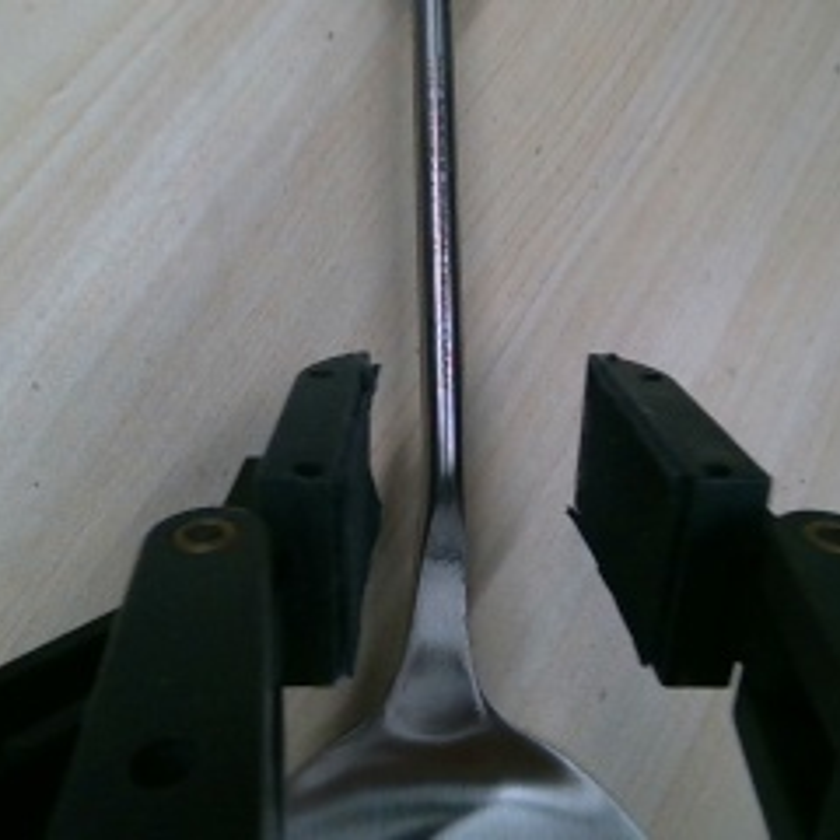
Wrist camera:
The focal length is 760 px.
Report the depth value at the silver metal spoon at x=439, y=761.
Approximately 11.2 cm.
